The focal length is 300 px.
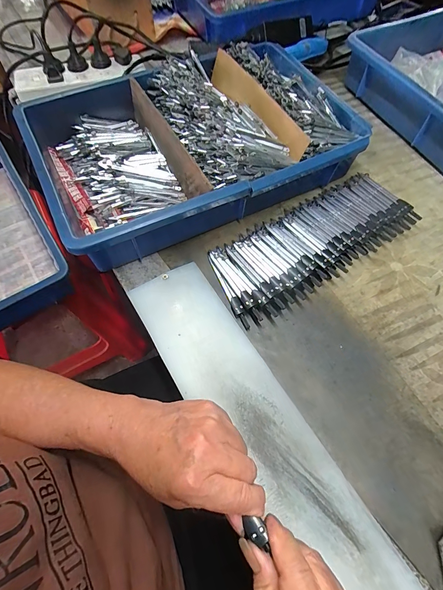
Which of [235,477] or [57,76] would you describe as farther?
[57,76]

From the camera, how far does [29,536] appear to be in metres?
0.185

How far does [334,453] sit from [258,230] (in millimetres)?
278

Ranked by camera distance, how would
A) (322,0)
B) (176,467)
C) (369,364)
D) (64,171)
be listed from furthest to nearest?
1. (322,0)
2. (64,171)
3. (369,364)
4. (176,467)

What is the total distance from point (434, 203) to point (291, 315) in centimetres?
29.2

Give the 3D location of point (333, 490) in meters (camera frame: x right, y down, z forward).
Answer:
(0.102, 0.178, 0.278)

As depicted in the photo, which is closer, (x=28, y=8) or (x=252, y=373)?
(x=252, y=373)

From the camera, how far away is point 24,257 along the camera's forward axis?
571 mm

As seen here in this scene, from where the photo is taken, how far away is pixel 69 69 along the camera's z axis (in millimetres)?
511

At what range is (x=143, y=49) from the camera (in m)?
0.591

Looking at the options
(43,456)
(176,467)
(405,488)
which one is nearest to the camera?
(176,467)

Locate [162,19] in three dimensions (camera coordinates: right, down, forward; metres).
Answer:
(-0.123, -0.575, 0.635)

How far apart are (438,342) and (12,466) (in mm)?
427

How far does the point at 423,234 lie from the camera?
42.4 cm

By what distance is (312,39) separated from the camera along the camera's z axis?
57.1 cm

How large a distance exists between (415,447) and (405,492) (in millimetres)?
43

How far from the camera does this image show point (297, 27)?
0.554 m

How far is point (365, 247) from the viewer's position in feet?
1.319

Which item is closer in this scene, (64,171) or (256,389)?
(256,389)

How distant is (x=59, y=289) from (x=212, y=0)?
69.9 centimetres

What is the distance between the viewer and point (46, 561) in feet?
0.606

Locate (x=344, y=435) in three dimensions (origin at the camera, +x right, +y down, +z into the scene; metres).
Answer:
(0.125, 0.142, 0.308)

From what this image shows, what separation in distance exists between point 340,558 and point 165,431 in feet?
0.622
